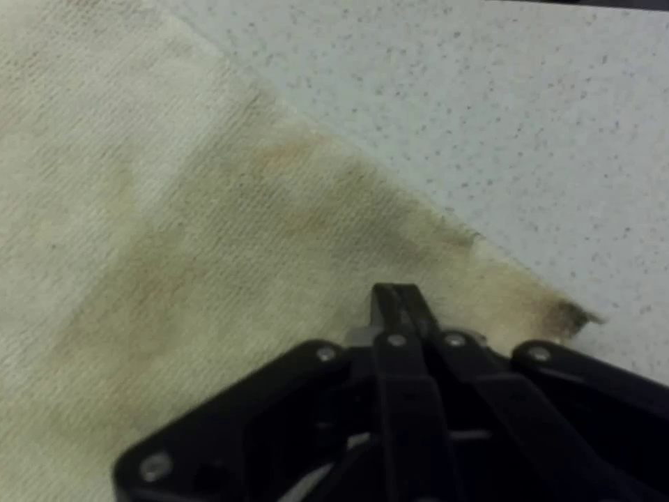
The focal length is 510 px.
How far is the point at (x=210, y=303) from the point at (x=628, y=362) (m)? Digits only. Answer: 0.150
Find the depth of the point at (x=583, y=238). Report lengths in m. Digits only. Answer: 0.197
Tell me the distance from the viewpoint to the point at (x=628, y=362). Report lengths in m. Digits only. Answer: 0.191
